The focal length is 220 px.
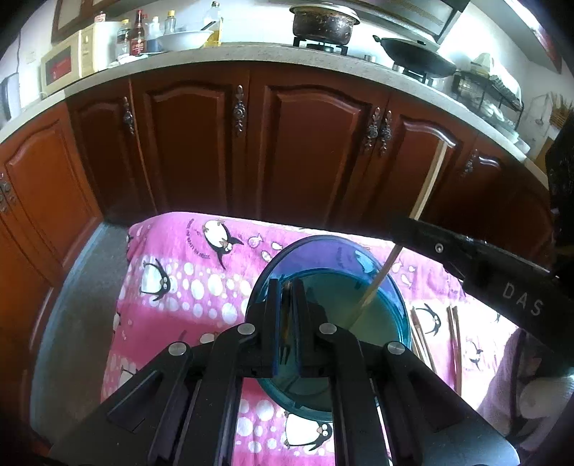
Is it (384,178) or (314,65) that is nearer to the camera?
(314,65)

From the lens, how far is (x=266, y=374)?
65 mm

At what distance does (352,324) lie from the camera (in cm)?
16.0

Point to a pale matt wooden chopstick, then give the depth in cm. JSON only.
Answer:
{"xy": [376, 286], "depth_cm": 15.3}

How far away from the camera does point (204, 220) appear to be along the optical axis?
0.899 ft

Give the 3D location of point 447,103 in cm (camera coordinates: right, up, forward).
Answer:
(50.3, 40.3, 44.6)

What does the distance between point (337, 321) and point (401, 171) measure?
2.249ft

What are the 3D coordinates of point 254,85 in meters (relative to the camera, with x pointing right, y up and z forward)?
(-0.081, 0.407, 0.503)

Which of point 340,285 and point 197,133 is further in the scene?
point 197,133

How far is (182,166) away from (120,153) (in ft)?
0.936

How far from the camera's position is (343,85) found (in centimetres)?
48.9

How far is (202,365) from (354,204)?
79.7cm

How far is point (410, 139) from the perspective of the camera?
1.898 feet

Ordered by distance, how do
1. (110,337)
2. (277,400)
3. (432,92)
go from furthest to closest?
(110,337) → (432,92) → (277,400)

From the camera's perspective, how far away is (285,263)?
5.63 inches

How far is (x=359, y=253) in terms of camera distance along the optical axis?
163 millimetres

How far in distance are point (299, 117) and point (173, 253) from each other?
0.512 meters

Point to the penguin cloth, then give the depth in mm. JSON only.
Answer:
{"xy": [186, 279], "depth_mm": 246}

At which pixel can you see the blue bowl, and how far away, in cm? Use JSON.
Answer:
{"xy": [395, 304], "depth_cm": 14.7}

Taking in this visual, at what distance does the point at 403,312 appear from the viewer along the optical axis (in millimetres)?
141
